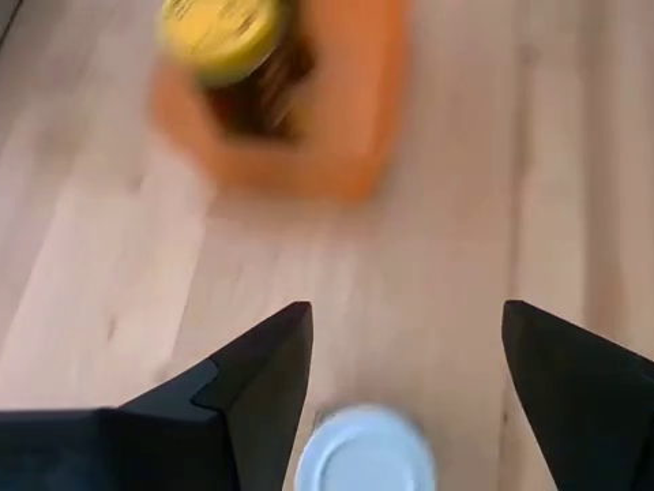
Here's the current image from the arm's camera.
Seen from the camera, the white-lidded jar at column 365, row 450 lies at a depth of 5.4 inches.
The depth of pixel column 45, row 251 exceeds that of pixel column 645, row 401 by 8.6 inches.
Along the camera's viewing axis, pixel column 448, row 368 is 9.7 inches out.
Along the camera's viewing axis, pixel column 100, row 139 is 11.7 inches out.
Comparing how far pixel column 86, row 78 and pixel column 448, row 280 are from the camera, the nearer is pixel column 448, row 280.
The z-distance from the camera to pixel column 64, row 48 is 12.6 inches.
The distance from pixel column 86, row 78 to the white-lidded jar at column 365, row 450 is 12.0 inches.
